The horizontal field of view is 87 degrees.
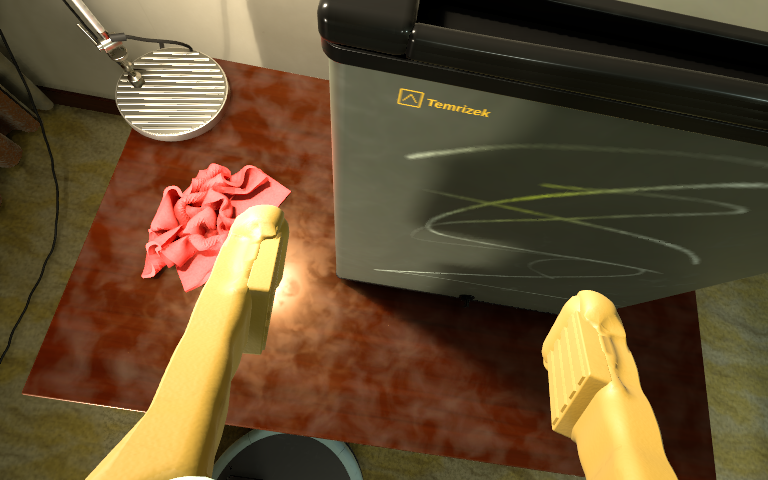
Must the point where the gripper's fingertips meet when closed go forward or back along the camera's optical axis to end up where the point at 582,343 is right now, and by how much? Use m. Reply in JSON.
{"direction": "back", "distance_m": 0.026}

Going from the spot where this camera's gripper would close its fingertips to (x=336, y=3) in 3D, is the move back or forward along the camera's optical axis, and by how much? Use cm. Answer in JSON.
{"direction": "forward", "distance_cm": 3.1}

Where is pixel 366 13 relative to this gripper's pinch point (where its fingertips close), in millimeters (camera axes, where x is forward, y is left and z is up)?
(32, 20, 109)

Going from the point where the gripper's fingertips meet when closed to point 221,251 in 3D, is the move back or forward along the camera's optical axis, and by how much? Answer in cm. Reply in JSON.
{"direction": "back", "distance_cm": 2.8}

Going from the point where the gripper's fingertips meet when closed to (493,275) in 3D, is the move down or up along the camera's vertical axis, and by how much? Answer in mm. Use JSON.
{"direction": "down", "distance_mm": 28}

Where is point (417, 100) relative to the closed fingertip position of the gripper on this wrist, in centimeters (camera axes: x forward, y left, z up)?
(7.5, -0.5, 8.8)

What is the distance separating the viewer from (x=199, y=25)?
105.7 centimetres

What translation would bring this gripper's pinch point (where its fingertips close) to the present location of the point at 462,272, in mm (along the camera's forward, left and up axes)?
(360, -84, -25)

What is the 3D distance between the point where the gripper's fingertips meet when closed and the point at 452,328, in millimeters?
522

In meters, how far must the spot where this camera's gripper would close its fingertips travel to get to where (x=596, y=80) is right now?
0.12

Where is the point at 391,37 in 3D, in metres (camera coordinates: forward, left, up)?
(0.171, -0.003, 0.086)

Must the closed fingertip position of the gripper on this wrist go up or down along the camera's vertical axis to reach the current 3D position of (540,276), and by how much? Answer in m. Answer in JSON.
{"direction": "down", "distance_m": 0.027}

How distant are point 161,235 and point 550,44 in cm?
57.6

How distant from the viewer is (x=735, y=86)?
17.3cm

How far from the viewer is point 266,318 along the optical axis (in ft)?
0.33

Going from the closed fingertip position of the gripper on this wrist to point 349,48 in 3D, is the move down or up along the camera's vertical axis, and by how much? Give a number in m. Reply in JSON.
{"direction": "up", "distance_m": 0.101}

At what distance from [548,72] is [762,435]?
1.88 meters

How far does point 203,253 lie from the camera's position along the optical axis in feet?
2.05

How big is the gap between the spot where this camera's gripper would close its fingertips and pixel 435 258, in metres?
0.33

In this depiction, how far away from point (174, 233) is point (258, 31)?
2.290ft
